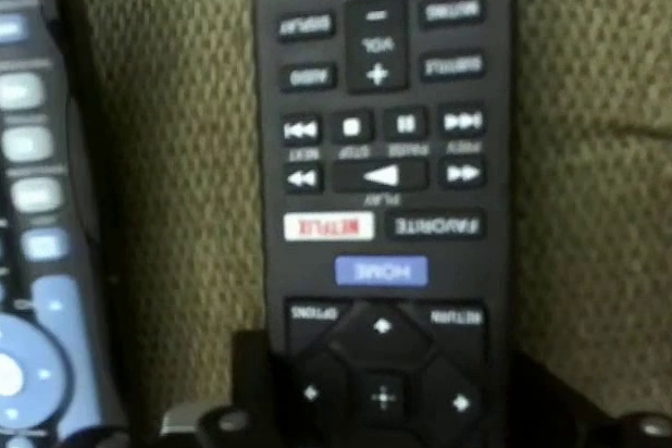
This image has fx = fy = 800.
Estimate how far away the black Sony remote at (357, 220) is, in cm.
13.8
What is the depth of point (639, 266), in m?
0.143
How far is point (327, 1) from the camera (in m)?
0.134
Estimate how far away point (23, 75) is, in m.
0.143
